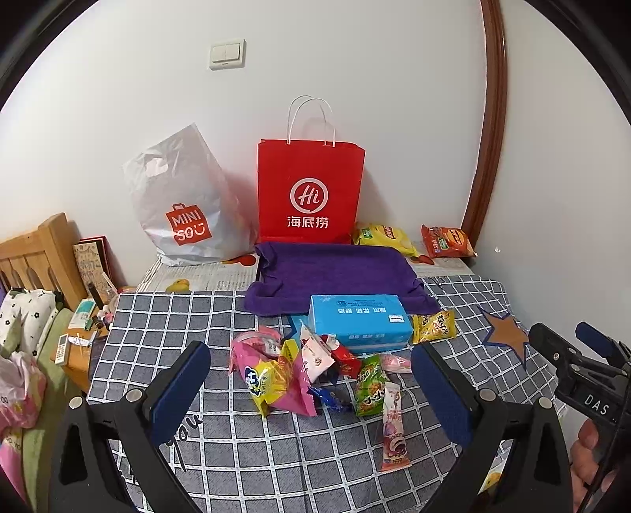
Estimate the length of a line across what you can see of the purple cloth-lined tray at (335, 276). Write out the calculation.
Physical size ≈ 34.7 cm
Edge pixels: (256, 279), (421, 279)
Size in the image = 421 - 256 = 165 px
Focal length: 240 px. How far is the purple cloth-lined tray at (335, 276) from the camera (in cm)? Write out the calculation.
Depth = focal length · physical size / size in the image = 240 · 34.7 / 165 = 50.5 cm
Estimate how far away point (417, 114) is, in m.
0.493
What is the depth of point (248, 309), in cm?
41.8
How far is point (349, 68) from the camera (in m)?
0.410
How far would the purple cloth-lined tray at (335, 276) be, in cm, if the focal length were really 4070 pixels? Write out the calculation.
Depth = focal length · physical size / size in the image = 4070 · 34.7 / 165 = 855.9 cm
